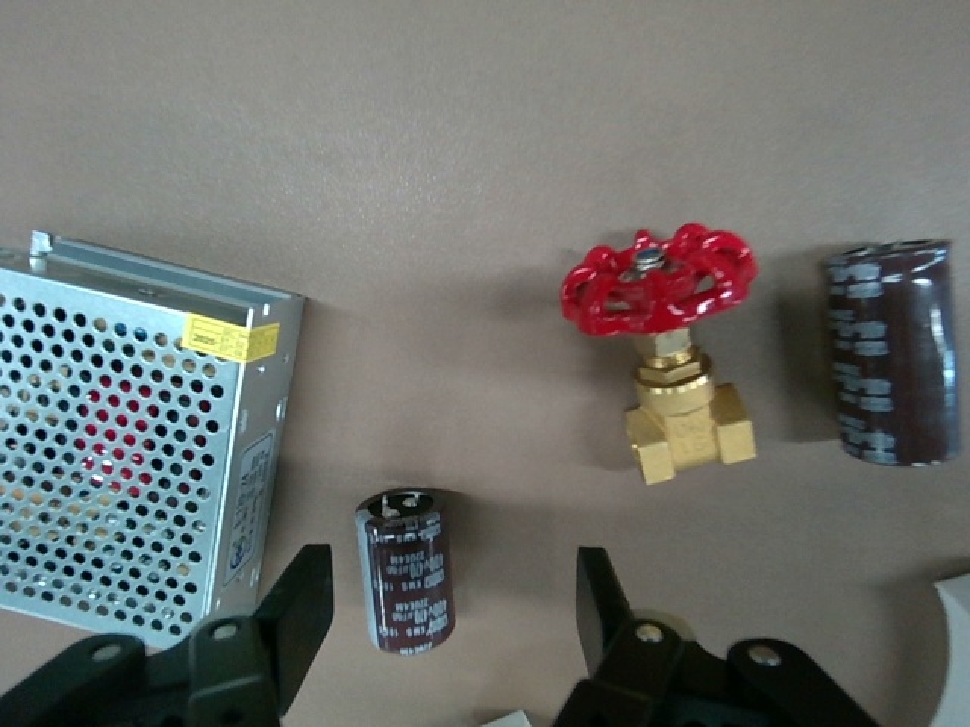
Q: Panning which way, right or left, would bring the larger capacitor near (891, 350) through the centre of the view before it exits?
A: right
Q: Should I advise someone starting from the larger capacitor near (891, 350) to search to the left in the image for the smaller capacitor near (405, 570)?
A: yes
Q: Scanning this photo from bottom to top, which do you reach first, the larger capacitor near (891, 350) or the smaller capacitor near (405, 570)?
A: the smaller capacitor
